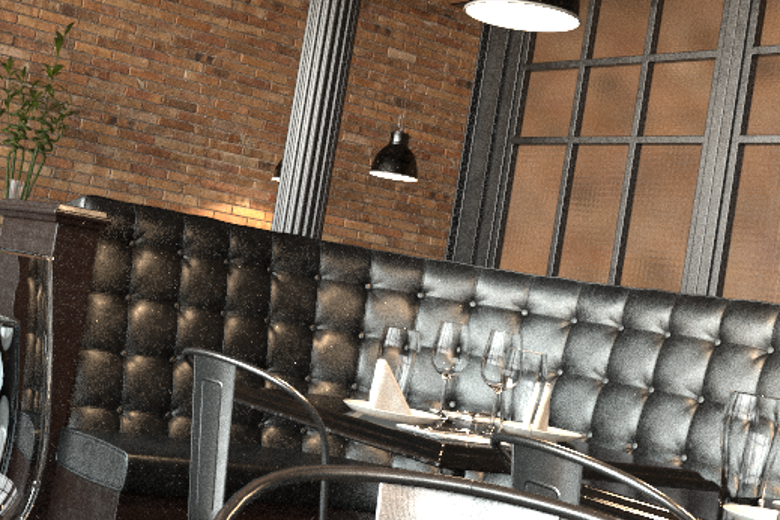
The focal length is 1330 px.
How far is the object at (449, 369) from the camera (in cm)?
331.5
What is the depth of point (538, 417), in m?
3.304
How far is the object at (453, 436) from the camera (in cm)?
292.2
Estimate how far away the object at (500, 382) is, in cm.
304.3
